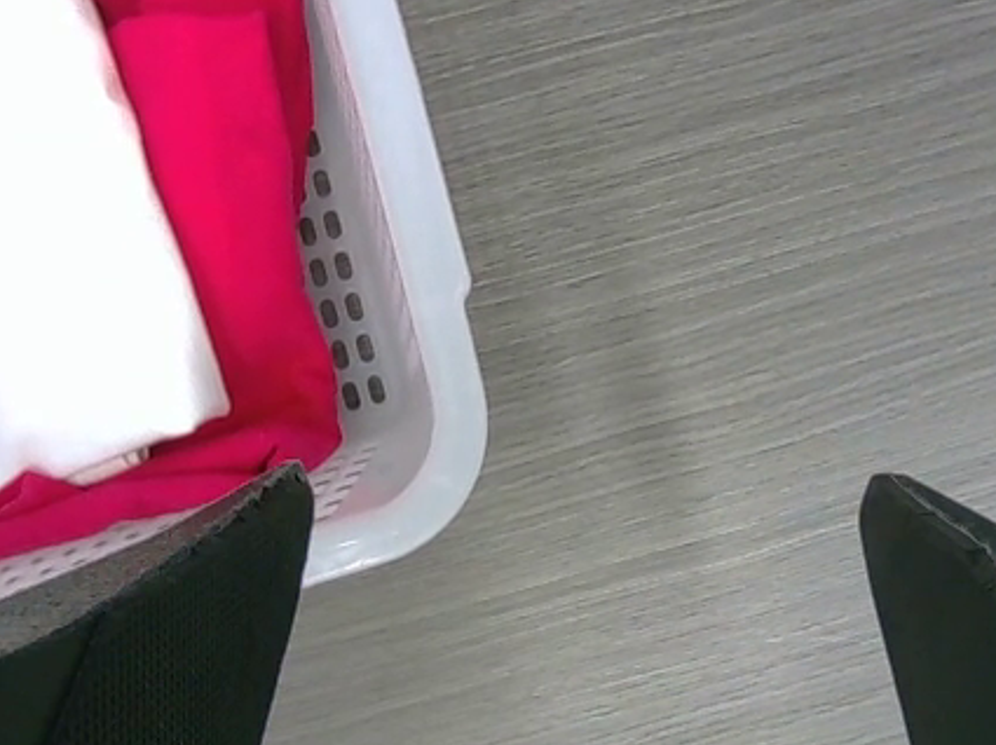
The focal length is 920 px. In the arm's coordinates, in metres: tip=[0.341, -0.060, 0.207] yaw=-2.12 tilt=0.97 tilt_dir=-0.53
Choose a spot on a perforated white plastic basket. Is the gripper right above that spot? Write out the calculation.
Perforated white plastic basket: pixel (397, 233)
Going straight down, the gripper lands at: (610, 473)
Error right in the image: about -0.054 m
Error up in the image: about 0.064 m
Image right, in the arm's axes = (cos(yaw), sin(yaw)) = (cos(-2.12), sin(-2.12)) = (-0.522, -0.853)
Image up, in the arm's axes = (-sin(yaw), cos(yaw)) = (0.853, -0.522)
Move = error right * image right + error up * image up = -0.054 * (-0.522, -0.853) + 0.064 * (0.853, -0.522) = (0.083, 0.013) m
Target = tip + move = (0.341, -0.060) + (0.083, 0.013) = (0.424, -0.047) m
Distance to move = sqrt(0.083^2 + 0.013^2) = 0.084 m
Lined up (within 0.02 m)? 0.084 >= 0.02, so no
